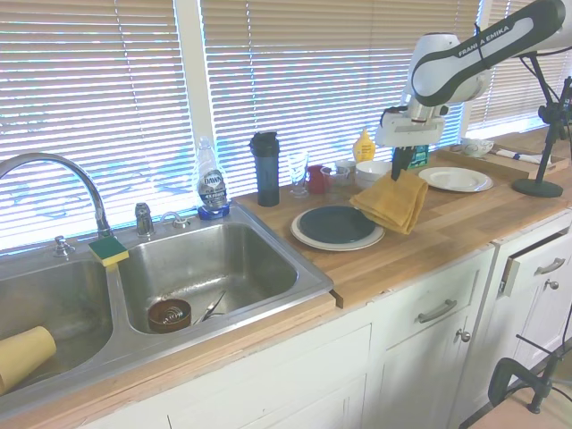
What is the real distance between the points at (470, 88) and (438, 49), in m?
0.118
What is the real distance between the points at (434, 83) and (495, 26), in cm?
12.5
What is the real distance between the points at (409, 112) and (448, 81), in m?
0.171
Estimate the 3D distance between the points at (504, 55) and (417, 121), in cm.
26.2
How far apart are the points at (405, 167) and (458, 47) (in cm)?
34.3
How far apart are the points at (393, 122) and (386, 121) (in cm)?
1.7
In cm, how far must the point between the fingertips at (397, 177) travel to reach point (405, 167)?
3.5
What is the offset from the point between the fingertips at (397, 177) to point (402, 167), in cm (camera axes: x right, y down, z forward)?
0.6, -2.3, -2.7
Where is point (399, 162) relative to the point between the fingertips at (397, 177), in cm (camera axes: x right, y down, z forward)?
-0.6, -3.5, -4.0
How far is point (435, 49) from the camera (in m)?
0.758
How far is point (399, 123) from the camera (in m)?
0.839
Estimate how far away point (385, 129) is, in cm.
83.1
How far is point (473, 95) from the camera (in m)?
0.734
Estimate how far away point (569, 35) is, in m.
0.552
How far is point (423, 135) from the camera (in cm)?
89.2
